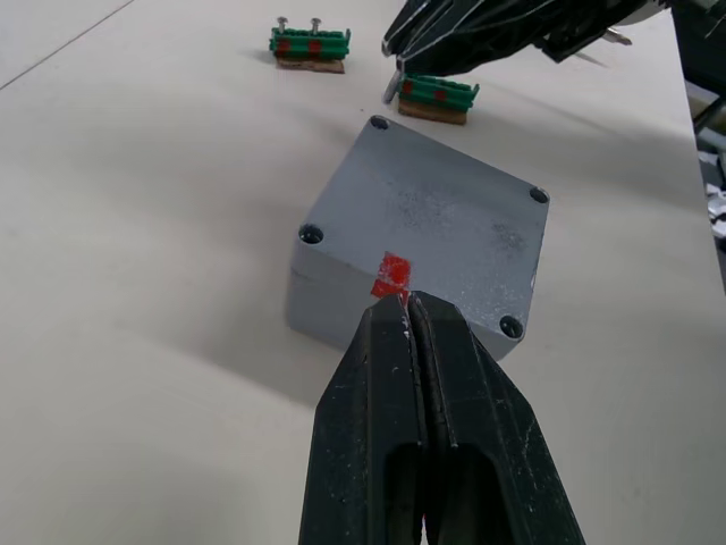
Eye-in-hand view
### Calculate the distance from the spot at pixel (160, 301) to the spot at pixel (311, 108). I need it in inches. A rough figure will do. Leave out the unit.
5

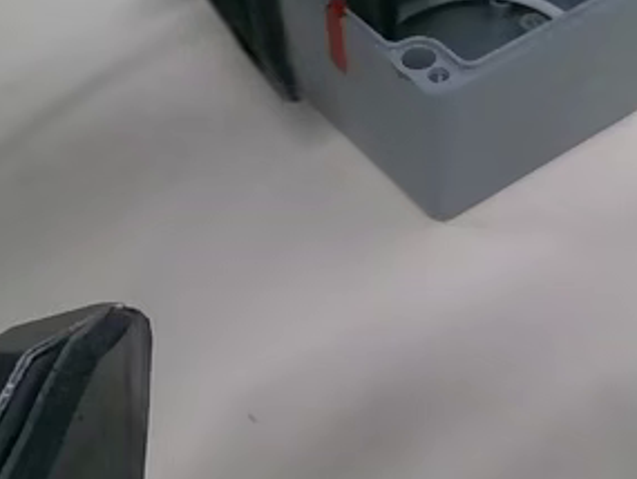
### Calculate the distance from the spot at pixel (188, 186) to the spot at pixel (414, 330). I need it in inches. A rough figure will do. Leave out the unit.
3

